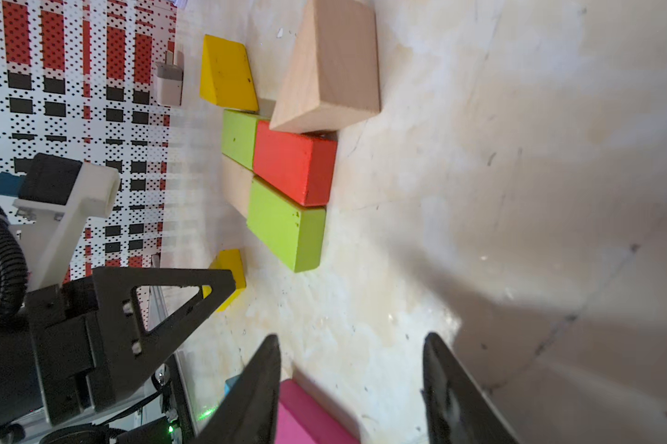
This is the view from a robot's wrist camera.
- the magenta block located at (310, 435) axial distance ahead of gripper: 13mm.
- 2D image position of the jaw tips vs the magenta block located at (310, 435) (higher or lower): Higher.
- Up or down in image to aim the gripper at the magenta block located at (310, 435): Down.
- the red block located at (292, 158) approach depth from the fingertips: 76mm.
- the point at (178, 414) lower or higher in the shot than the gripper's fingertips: Lower.
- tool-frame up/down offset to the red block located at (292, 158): 30mm up.
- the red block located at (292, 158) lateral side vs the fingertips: Left.
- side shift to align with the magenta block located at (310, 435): 15mm to the left.
